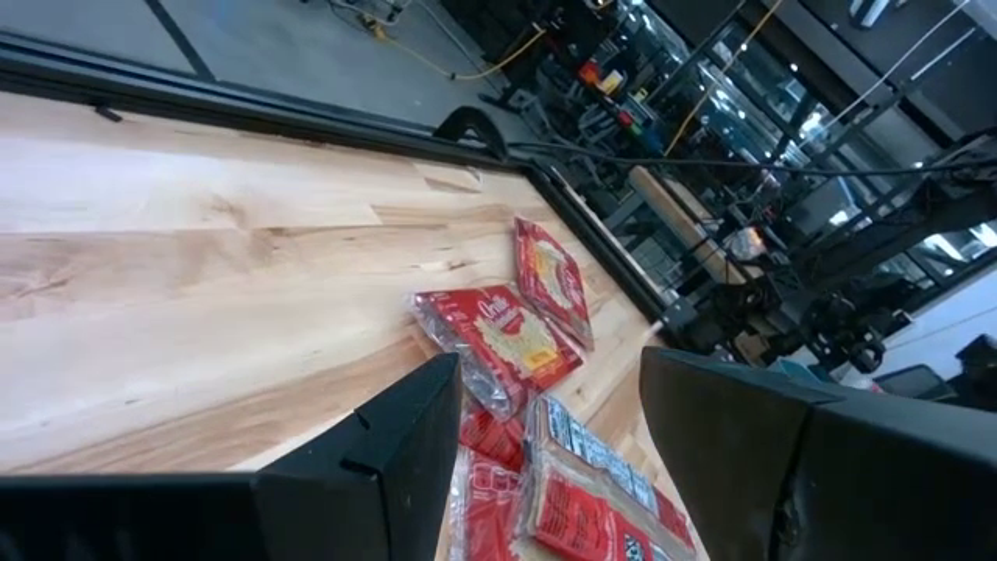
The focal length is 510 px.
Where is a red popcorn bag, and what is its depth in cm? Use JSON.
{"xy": [517, 356], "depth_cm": 39.0}
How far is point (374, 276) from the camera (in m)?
0.37
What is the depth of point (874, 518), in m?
0.05
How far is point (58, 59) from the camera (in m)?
0.28
